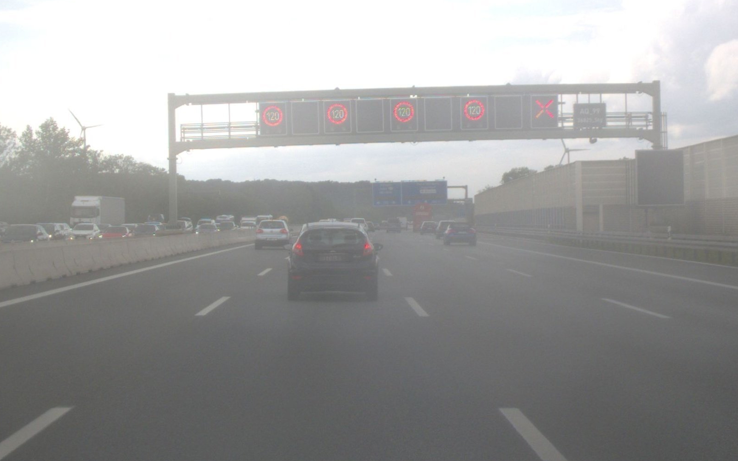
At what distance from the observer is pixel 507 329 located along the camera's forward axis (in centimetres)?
2191

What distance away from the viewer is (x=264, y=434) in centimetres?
1106

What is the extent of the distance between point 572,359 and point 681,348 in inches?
82.1

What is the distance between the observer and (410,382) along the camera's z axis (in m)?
14.8

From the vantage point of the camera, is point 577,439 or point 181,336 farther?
point 181,336

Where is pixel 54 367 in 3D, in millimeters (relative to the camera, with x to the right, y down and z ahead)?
(-3179, 1382, 15936)

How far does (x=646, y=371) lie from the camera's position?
1606 cm

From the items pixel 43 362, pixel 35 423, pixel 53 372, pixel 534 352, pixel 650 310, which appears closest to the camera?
pixel 35 423

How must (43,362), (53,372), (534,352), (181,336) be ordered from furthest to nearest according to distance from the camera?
(181,336)
(534,352)
(43,362)
(53,372)

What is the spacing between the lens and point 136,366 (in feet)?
53.0

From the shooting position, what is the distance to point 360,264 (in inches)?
1066

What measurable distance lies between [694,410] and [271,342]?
7677 millimetres

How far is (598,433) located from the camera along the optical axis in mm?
11433

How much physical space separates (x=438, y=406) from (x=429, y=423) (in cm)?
112

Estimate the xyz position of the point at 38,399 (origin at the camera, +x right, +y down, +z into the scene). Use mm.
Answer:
(-2764, 1408, 13173)

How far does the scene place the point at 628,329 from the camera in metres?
21.8

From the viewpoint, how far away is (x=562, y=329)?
21740 millimetres

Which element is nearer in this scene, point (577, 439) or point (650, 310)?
point (577, 439)

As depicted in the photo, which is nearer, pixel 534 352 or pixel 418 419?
pixel 418 419

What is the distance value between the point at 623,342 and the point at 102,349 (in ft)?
21.2

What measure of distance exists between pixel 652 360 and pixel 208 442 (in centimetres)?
778

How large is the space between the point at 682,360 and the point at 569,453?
7.22 m

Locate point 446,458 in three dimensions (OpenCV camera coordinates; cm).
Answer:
(50, 145, 1009)
